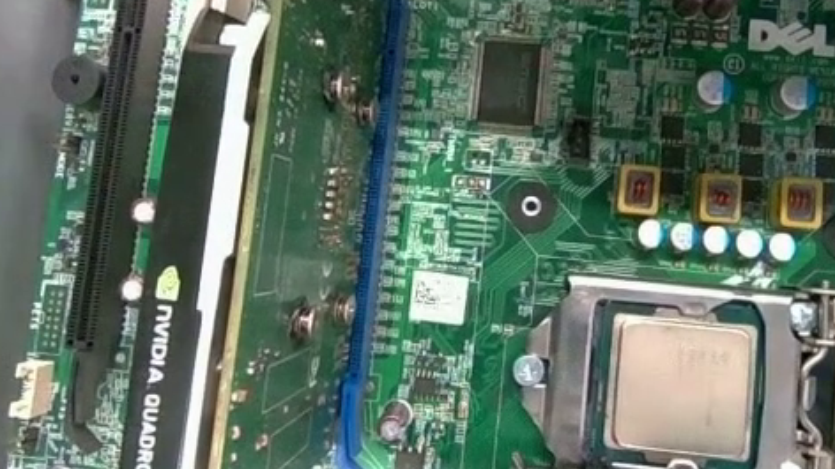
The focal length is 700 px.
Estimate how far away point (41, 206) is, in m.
0.167
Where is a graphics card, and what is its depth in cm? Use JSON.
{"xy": [199, 330], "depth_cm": 9.6}
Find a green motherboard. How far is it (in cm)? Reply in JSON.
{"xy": [515, 9], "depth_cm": 16.9}
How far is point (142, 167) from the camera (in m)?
0.164
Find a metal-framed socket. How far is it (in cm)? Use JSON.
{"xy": [814, 404], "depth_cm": 15.7}
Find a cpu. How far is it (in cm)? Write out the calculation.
Pixel: (683, 386)
Opposite edges: (608, 381), (753, 392)
Size in the image = sqrt((753 - 608)^2 + (392 - 381)^2) = 145 px
Physical size: about 3.2 cm
Depth = focal length * physical size / size in the image = 700 * 3.2 / 145 = 15.4 cm
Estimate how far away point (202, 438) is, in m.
0.095
